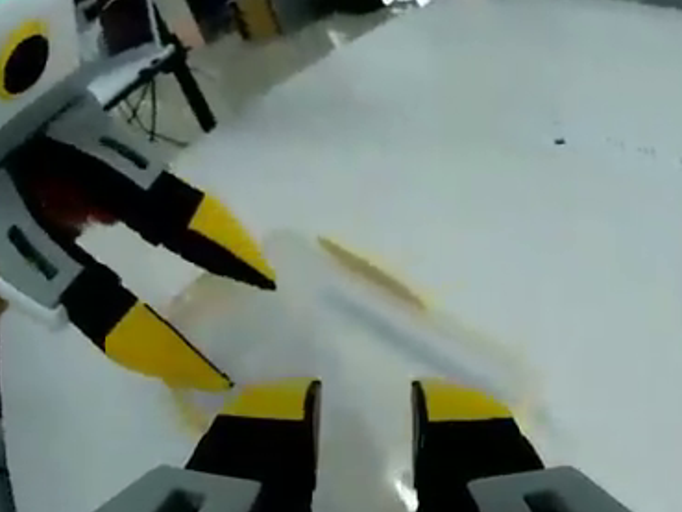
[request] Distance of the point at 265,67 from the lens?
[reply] 3607 millimeters
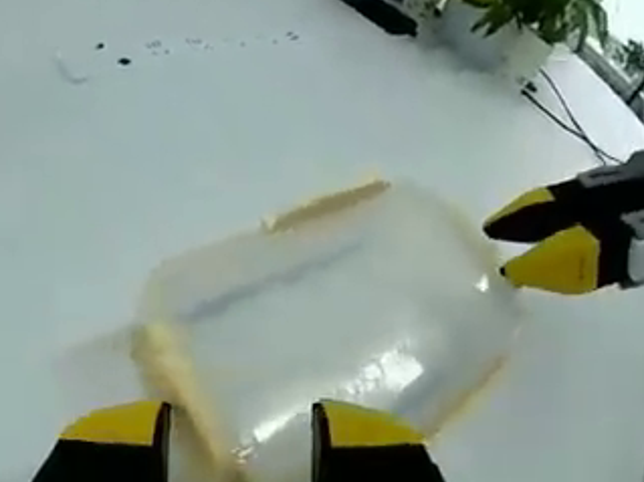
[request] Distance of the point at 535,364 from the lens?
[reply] 291 millimeters
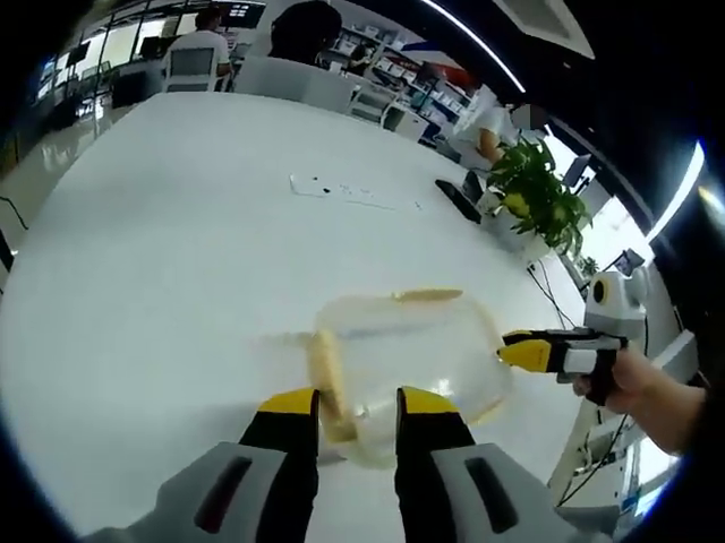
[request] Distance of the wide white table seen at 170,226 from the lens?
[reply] 193 millimeters
